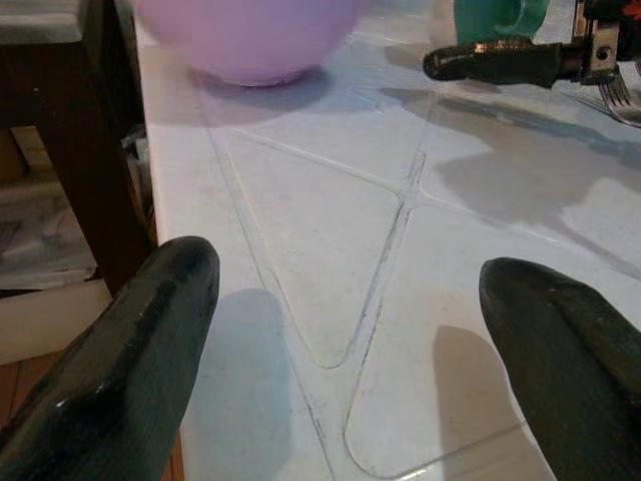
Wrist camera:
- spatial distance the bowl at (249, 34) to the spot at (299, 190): 0.089 metres
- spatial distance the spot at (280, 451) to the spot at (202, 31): 0.192 metres
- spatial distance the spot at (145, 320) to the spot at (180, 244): 0.030 metres
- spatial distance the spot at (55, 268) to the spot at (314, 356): 0.824 metres
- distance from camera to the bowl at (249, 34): 0.195 metres
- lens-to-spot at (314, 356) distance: 0.109 metres
